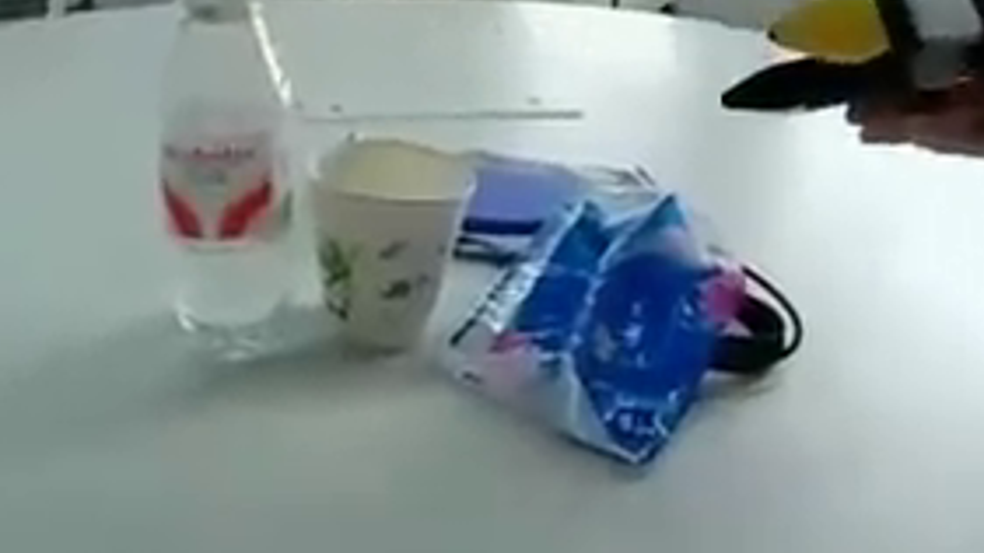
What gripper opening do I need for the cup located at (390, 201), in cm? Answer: 5.7 cm
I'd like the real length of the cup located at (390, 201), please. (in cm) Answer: 9.8 cm
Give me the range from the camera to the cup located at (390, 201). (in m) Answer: 0.292 m
